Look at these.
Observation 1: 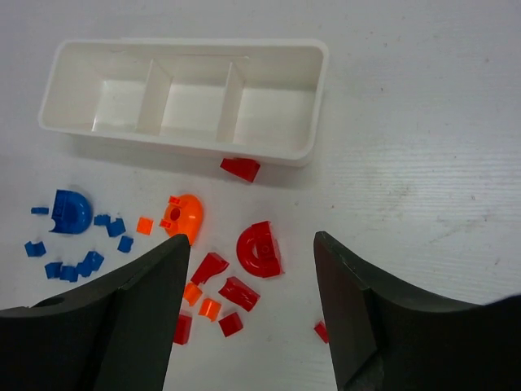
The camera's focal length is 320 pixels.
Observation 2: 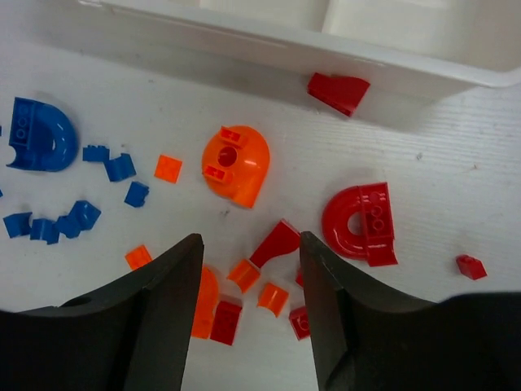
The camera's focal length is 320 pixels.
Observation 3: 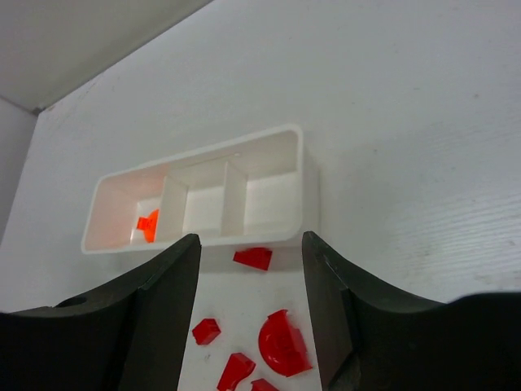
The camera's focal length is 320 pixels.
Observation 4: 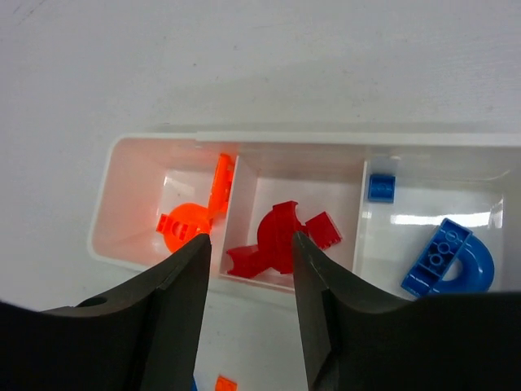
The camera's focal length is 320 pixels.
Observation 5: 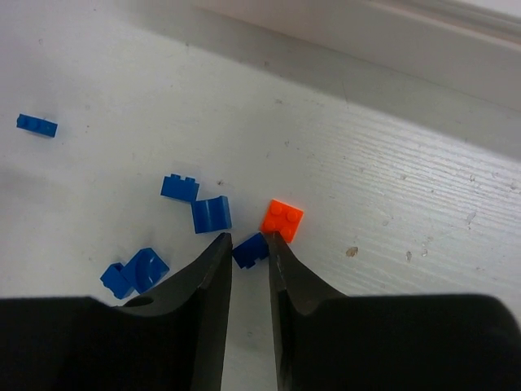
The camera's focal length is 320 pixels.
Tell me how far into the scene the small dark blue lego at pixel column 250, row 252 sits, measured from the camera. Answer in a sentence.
The picture puts the small dark blue lego at pixel column 250, row 252 at a depth of 15.1 cm.

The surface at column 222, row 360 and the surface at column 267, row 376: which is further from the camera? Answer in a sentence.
Between the surface at column 267, row 376 and the surface at column 222, row 360, the one that lies farther from the camera is the surface at column 267, row 376.

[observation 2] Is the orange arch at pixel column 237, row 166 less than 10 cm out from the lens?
No

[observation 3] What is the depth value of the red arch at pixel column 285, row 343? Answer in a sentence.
The z-distance from the camera to the red arch at pixel column 285, row 343 is 25.3 cm.

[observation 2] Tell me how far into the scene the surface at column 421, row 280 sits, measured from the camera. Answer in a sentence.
The range from the camera to the surface at column 421, row 280 is 20.0 cm.

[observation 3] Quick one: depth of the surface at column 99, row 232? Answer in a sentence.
The z-distance from the camera to the surface at column 99, row 232 is 39.0 cm.

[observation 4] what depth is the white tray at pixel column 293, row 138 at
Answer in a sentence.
Judging by eye, the white tray at pixel column 293, row 138 is 19.0 cm from the camera.

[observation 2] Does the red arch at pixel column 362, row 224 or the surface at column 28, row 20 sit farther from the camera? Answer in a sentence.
Between the red arch at pixel column 362, row 224 and the surface at column 28, row 20, the greater distance from the camera belongs to the surface at column 28, row 20.

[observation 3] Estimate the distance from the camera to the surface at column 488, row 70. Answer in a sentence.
The z-distance from the camera to the surface at column 488, row 70 is 25.9 cm.

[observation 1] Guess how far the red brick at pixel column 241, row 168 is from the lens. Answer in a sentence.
The range from the camera to the red brick at pixel column 241, row 168 is 30.5 cm.

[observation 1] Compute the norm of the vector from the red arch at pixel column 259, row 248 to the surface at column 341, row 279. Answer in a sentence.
The direct distance between the red arch at pixel column 259, row 248 and the surface at column 341, row 279 works out to 19.1 cm.

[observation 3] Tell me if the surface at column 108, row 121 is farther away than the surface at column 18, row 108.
No

